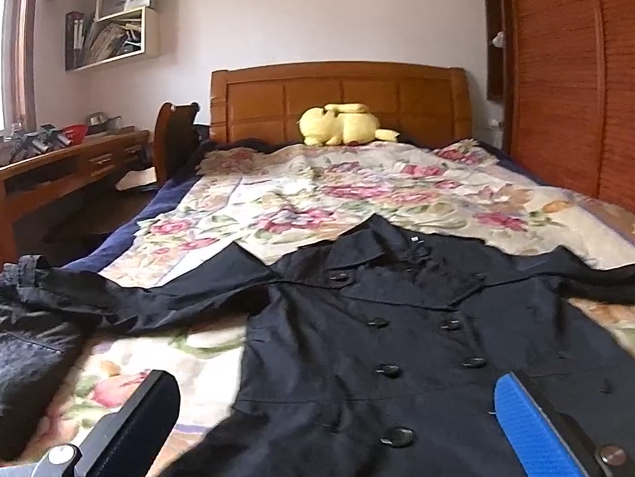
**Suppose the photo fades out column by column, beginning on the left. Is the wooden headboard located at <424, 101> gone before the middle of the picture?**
No.

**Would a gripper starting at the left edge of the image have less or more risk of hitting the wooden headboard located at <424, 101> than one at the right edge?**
Less.

